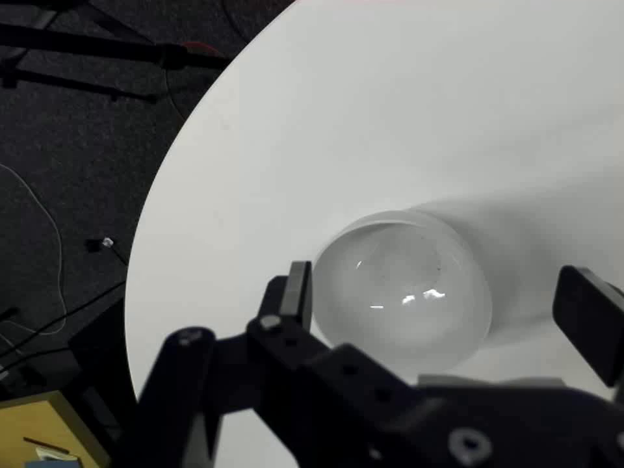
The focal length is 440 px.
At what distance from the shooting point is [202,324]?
1.837 ft

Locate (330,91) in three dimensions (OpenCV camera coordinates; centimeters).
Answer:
(1.7, -12.6, 39.1)

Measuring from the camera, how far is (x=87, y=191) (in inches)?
62.76

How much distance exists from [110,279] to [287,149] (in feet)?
4.988

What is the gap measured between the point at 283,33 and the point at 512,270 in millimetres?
294

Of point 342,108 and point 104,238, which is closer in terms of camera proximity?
point 342,108

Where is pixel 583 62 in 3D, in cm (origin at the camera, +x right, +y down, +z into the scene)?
(20.2, -12.8, 32.0)

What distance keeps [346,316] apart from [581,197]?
0.228 m

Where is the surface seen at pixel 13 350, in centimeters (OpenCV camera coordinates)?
(-135.2, 53.0, 210.3)

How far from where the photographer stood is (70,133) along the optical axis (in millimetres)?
1517

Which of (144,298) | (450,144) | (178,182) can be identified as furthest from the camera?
(144,298)

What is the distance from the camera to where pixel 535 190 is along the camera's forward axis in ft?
1.204

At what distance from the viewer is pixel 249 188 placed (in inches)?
18.08

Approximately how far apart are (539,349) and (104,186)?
1490 millimetres

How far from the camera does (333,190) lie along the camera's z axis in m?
0.429

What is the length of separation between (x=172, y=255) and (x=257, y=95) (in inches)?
8.76

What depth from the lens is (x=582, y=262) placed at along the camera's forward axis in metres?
0.376

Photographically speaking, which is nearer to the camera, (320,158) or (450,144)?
(450,144)

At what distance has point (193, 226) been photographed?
19.81 inches

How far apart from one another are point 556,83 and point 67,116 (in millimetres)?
1545

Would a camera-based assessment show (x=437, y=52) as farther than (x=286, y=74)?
No

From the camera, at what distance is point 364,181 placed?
16.33 inches

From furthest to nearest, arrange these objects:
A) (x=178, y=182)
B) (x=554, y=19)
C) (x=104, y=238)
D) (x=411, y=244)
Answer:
(x=104, y=238) > (x=178, y=182) > (x=411, y=244) > (x=554, y=19)
